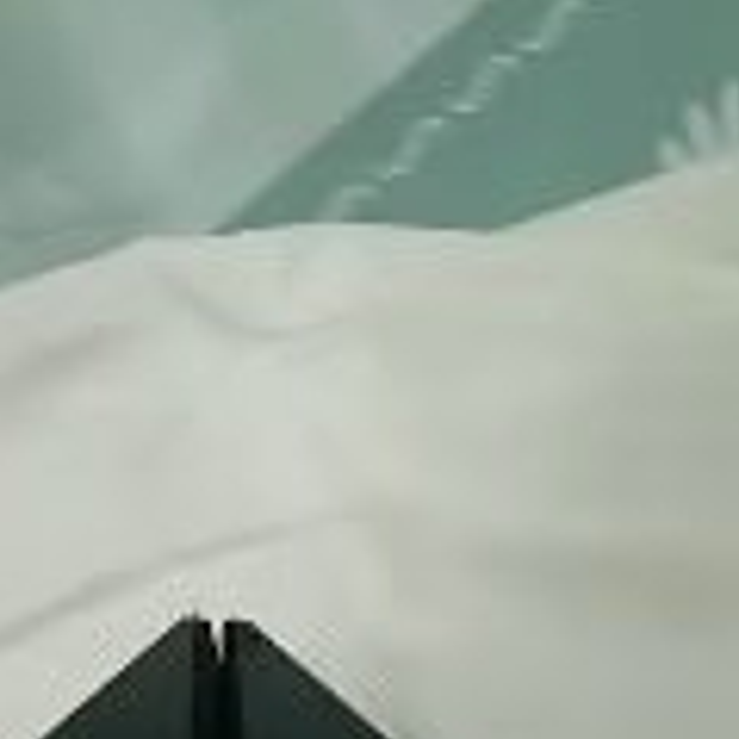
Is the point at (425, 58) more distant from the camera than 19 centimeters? Yes.
